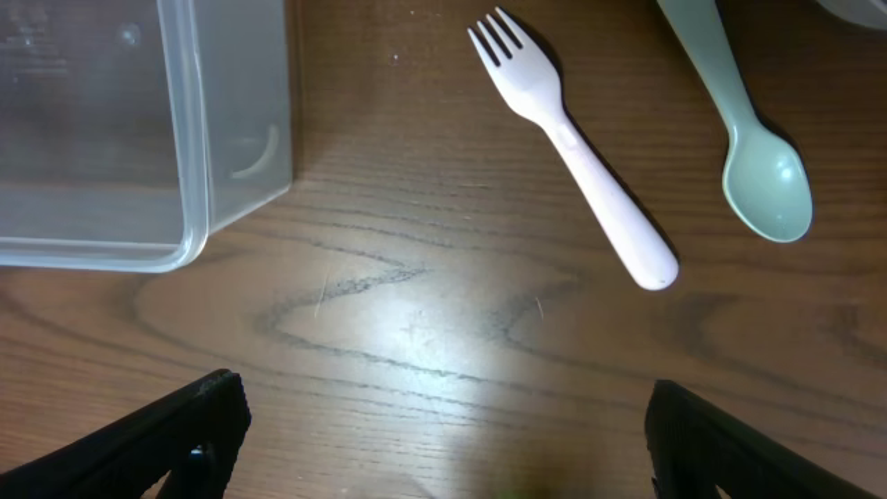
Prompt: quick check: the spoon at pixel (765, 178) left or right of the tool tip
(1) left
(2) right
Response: (2) right

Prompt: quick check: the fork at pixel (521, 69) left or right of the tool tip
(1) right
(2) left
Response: (1) right

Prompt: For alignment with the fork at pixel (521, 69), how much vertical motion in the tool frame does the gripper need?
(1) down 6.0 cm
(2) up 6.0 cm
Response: (2) up 6.0 cm

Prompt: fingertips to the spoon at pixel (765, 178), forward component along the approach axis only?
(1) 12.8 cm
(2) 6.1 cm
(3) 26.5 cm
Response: (1) 12.8 cm

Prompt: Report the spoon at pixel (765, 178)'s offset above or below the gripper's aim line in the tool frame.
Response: up 1.6 cm

